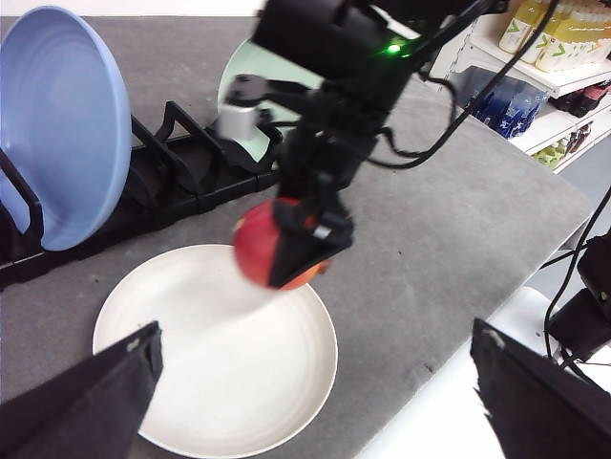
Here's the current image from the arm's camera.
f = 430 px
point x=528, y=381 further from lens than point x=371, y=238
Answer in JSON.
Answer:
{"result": false}
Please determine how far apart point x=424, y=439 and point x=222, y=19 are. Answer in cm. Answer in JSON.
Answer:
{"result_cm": 89.7}
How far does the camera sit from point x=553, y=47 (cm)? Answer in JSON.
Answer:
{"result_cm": 151.2}
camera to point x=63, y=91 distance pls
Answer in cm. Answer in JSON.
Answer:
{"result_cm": 39.2}
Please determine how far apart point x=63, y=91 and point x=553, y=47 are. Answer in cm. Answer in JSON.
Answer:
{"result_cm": 161.4}
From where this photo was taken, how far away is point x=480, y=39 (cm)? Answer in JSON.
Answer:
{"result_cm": 166.9}
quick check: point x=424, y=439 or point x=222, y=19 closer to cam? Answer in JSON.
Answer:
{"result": "point x=424, y=439"}
